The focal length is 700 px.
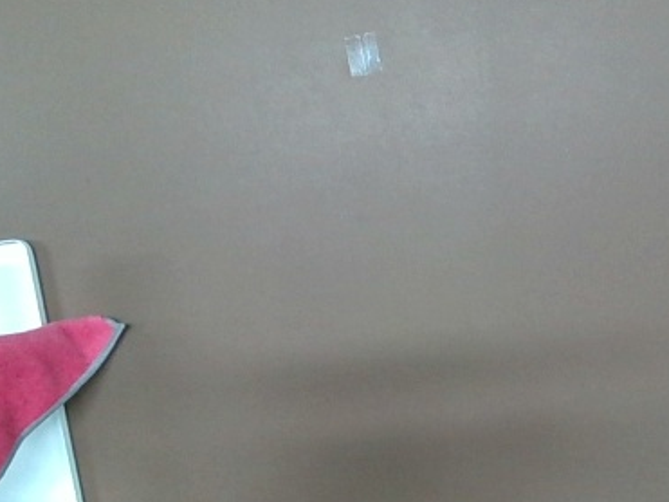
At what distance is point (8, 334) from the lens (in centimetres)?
54.6

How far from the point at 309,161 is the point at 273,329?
13.6cm

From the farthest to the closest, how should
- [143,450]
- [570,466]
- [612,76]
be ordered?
[143,450], [570,466], [612,76]

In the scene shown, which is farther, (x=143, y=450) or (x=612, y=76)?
(x=143, y=450)

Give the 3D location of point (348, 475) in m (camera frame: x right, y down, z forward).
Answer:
(0.012, 0.185, 0.572)

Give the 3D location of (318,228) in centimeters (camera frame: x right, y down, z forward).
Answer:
(-1.1, -1.7, 55.5)

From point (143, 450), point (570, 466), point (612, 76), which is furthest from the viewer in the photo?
point (143, 450)

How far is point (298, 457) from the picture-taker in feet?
1.888

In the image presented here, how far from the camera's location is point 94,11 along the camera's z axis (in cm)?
56.1

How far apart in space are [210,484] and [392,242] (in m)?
0.251

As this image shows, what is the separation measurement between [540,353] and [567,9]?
0.264 metres

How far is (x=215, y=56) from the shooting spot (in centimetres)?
55.2

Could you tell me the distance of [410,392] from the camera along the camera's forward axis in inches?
21.97

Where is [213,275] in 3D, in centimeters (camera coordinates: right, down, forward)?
(-9.3, 2.0, 56.9)

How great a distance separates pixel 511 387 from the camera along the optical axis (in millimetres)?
547

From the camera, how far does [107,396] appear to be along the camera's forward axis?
0.592 metres

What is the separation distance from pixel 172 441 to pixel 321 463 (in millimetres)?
124

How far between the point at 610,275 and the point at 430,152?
172 mm

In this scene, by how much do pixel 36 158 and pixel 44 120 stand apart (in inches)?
1.17

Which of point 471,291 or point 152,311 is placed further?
point 152,311

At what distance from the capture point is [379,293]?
553 mm

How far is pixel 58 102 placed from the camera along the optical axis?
57.1 centimetres
